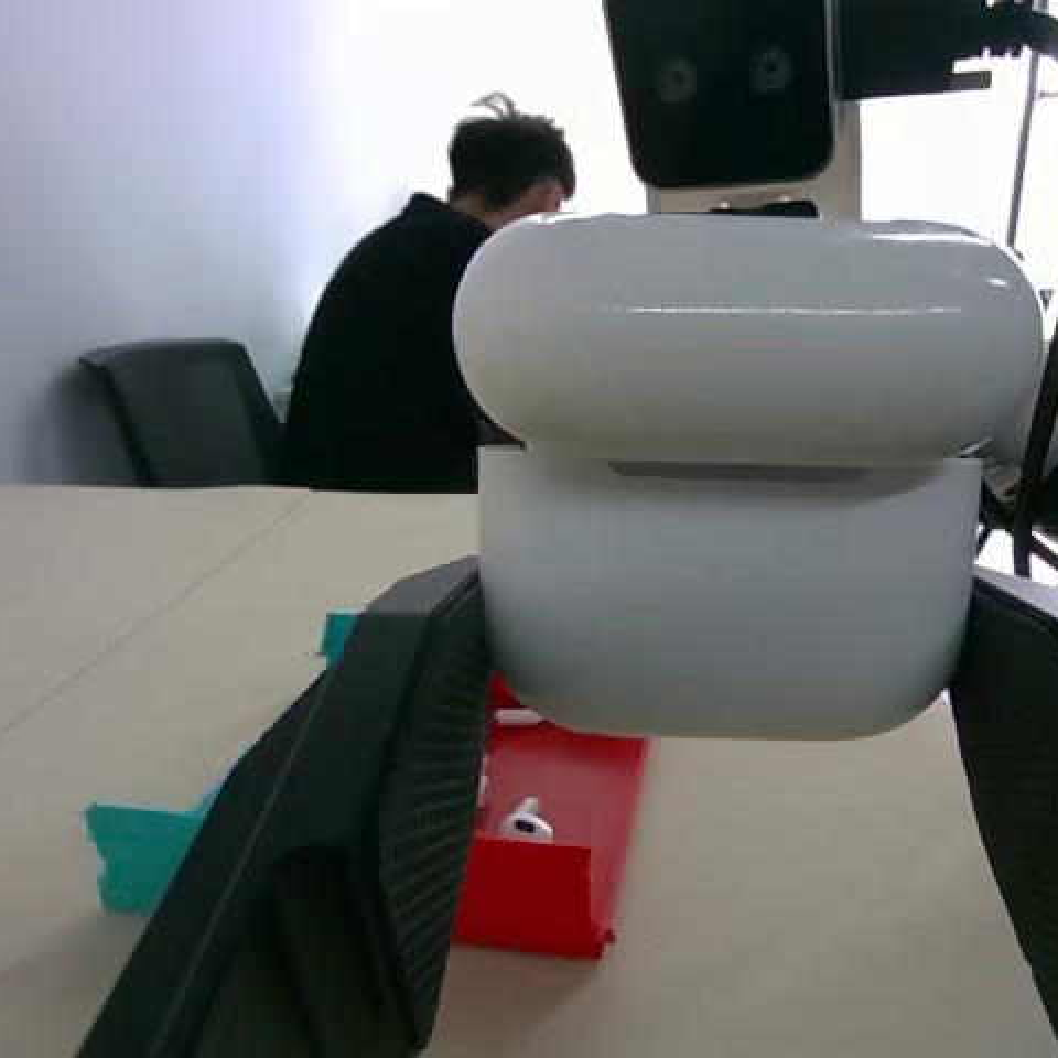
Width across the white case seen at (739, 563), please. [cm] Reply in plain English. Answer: For the white case seen at (739, 563), the width is 5.0 cm.
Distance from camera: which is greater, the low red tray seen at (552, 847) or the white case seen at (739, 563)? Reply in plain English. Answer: Of the pair the low red tray seen at (552, 847) and the white case seen at (739, 563), the one farther out is the low red tray.
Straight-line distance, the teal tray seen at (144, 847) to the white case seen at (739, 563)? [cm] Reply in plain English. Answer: Straight-line distance, the teal tray seen at (144, 847) to the white case seen at (739, 563): 25.9 cm.
